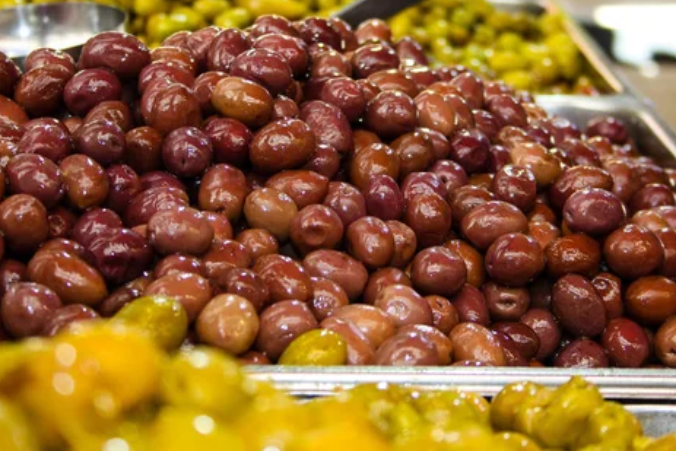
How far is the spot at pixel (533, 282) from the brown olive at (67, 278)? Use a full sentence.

As the crow flies, the spot at pixel (533, 282) to the brown olive at (67, 278) is 182 millimeters.

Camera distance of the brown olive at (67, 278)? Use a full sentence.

The distance between the camera and the brown olive at (67, 278) comes out to 568 millimeters.

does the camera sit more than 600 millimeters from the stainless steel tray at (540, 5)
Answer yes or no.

yes

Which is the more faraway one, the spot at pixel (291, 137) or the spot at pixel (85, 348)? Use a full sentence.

Of the spot at pixel (291, 137) and the spot at pixel (85, 348), the one sitting further away is the spot at pixel (291, 137).

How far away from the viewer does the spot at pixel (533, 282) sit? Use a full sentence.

The spot at pixel (533, 282) is at a depth of 630 millimeters.

